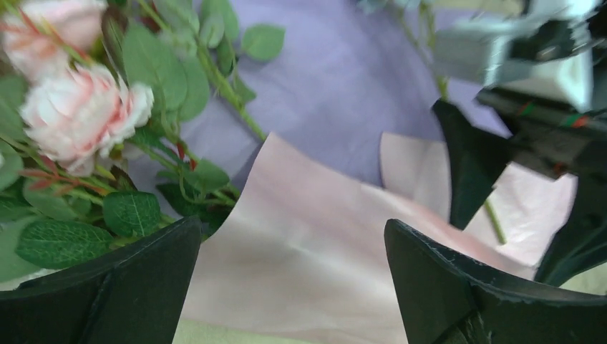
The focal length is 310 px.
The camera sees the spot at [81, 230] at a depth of 0.181 metres.
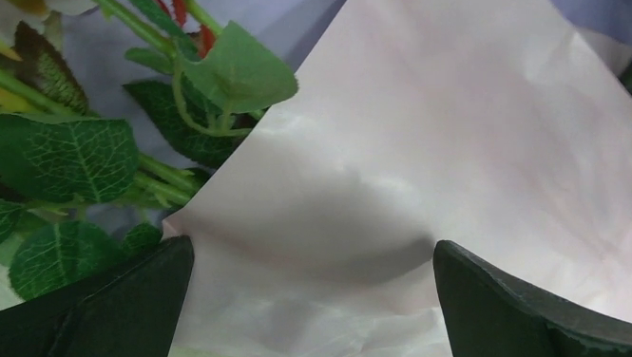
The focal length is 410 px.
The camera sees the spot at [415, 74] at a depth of 0.171 metres.
